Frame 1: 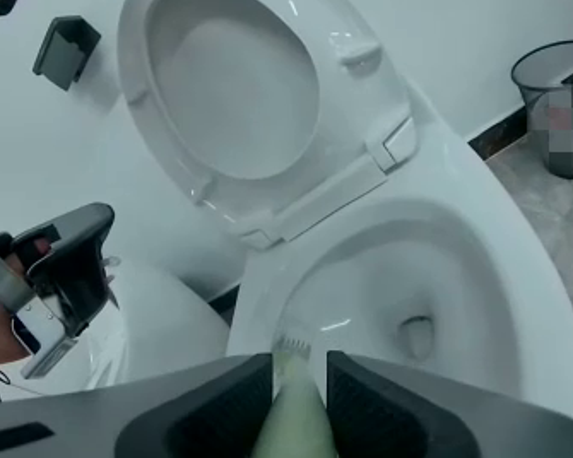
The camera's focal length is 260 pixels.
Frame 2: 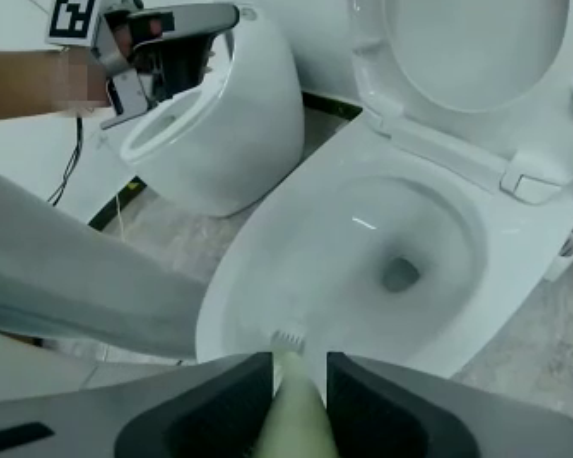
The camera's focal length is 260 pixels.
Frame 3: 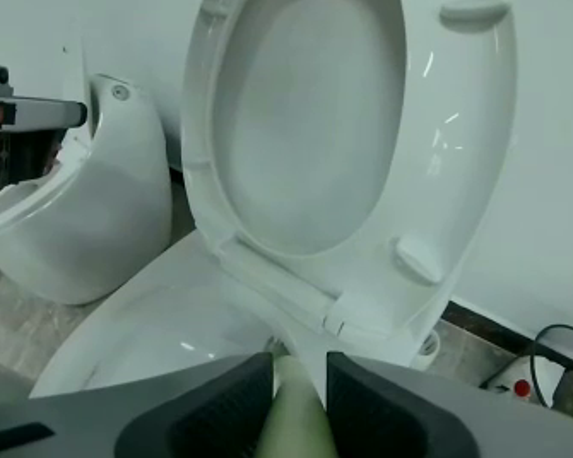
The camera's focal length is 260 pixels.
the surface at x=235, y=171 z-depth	12 inches
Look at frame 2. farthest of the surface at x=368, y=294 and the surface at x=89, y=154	The surface at x=89, y=154
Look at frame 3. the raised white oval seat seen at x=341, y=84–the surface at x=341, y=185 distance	4 inches
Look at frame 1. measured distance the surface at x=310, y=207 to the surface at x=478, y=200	8 inches
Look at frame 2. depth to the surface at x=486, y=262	10 inches
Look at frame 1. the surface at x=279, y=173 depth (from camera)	13 inches
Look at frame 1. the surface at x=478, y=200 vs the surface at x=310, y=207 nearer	The surface at x=478, y=200
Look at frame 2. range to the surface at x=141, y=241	46 inches
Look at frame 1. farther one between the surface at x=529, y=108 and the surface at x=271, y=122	The surface at x=529, y=108
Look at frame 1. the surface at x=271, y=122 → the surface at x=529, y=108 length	24 inches
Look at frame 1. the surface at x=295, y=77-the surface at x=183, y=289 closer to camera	The surface at x=295, y=77
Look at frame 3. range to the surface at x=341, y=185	11 inches
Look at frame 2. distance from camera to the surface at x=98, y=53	7 inches
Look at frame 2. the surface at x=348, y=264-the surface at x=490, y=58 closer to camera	The surface at x=490, y=58
